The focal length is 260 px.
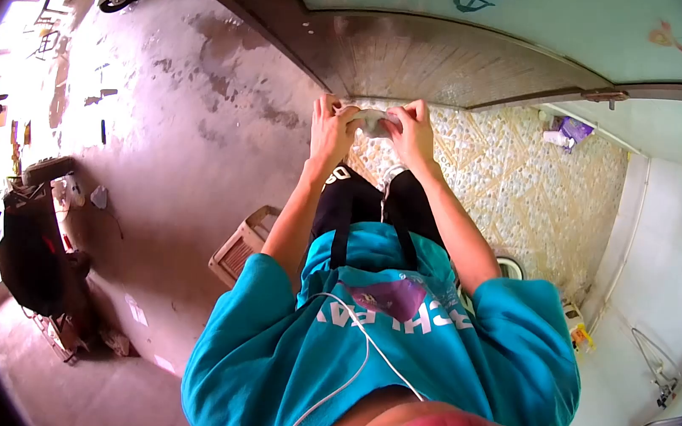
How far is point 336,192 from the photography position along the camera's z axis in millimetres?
728

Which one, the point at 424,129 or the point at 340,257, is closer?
the point at 424,129

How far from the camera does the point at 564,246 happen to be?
4.021ft

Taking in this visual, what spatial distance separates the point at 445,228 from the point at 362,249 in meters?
0.18

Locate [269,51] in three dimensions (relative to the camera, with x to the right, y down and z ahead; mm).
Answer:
(-386, -843, 1131)

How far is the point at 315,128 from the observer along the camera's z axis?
0.48 metres

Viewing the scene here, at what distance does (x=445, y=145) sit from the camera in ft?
3.96

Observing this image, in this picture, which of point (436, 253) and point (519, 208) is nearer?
point (436, 253)

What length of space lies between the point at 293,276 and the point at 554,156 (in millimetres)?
1538

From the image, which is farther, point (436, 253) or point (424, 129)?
point (436, 253)

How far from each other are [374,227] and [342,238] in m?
0.09

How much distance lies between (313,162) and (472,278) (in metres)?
0.34

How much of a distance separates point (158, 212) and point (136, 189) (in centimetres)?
27.5

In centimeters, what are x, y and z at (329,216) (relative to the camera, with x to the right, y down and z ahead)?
(-2.9, 0.9, 64.3)

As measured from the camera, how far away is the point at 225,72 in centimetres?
118.4

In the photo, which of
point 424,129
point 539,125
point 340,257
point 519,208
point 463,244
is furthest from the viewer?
point 519,208

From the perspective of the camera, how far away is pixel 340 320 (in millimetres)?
289

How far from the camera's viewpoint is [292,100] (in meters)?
1.21

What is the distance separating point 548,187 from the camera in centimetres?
116.4

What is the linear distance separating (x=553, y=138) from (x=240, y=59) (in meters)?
1.75

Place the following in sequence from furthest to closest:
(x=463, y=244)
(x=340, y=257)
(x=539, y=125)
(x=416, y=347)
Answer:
1. (x=539, y=125)
2. (x=340, y=257)
3. (x=463, y=244)
4. (x=416, y=347)

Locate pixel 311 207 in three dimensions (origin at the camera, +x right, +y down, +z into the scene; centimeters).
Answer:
(-5.2, -0.9, 45.4)

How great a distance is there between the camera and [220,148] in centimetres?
130.1
